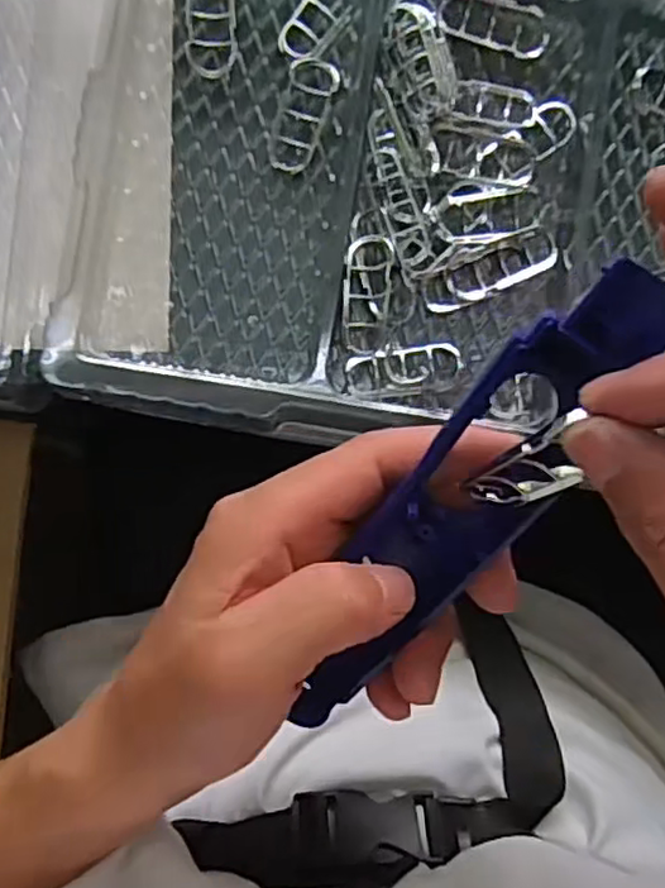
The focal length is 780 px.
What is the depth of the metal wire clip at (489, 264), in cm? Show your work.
Edge pixels: (421, 293), (557, 248)
Actual size ≈ 6.5 cm
Size in pixels = √((557 - 421)² + (293 - 248)²) = 143 px
Depth = focal length · actual size / size in pixels = 780 · 6.5 / 143 = 35.5 cm
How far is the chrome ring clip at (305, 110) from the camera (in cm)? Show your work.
Edge pixels: (321, 59), (287, 176)
Actual size ≈ 5.5 cm
Size in pixels = √((321 - 287)² + (176 - 59)²) = 122 px
Depth = focal length · actual size / size in pixels = 780 · 5.5 / 122 = 35.2 cm
